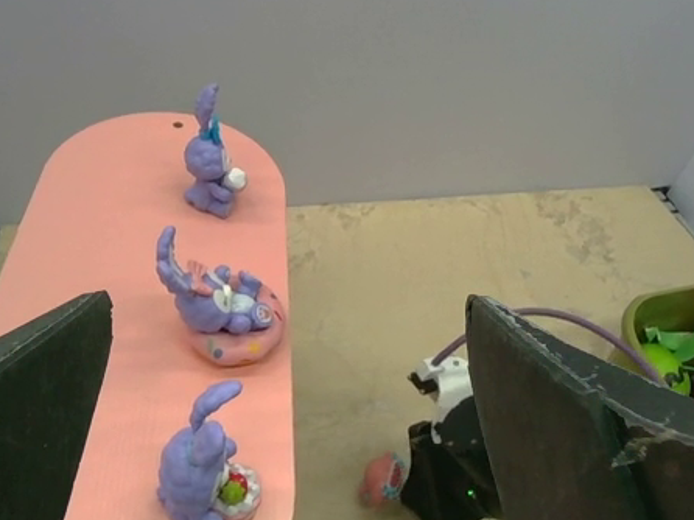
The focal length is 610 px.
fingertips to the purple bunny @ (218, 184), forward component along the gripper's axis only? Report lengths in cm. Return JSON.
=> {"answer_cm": 21.5}
